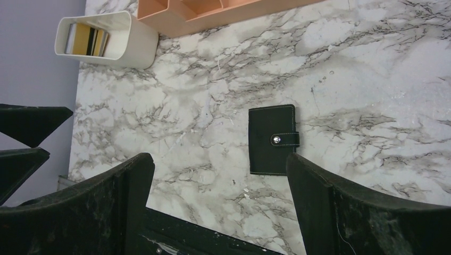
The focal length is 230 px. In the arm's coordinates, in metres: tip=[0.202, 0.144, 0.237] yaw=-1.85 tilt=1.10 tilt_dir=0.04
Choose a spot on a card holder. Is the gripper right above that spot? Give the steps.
Card holder: at (273, 134)
Where the gripper would land: (305, 159)
Gap right in the picture ~ -0.042 m
Gap up in the picture ~ 0.038 m
Picture right, in the arm's axes = (cos(yaw), sin(yaw)) = (cos(-1.85), sin(-1.85)) = (-0.276, -0.961)
Picture up, in the arm's axes = (-sin(yaw), cos(yaw)) = (0.961, -0.276)
Move = gap right * picture right + gap up * picture up = -0.042 * (-0.276, -0.961) + 0.038 * (0.961, -0.276) = (0.048, 0.030) m
Goal = tip + move = (0.202, 0.144) + (0.048, 0.030) = (0.250, 0.174) m
Length of the move = sqrt(0.048**2 + 0.030**2) = 0.057 m
Lined up (within 0.02 m)? 0.057 >= 0.02, so no
